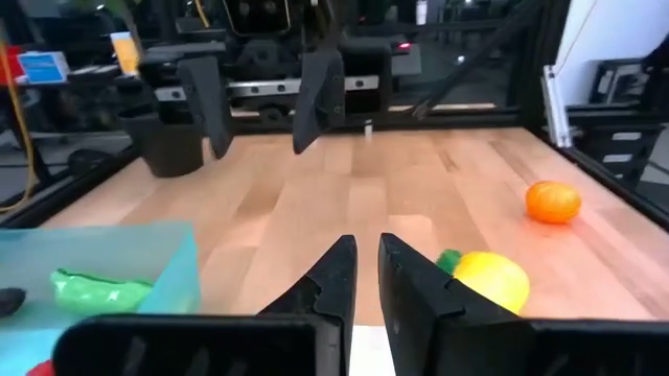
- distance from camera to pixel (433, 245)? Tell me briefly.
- Close to 13.6 inches.
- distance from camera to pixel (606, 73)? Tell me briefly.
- Close to 125.9 inches.
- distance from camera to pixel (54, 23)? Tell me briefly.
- Close to 116.0 inches.
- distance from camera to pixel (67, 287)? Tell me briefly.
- Close to 10.4 inches.
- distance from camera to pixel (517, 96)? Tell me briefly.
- Close to 25.9 inches.
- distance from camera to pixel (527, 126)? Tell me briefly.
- Close to 25.8 inches.
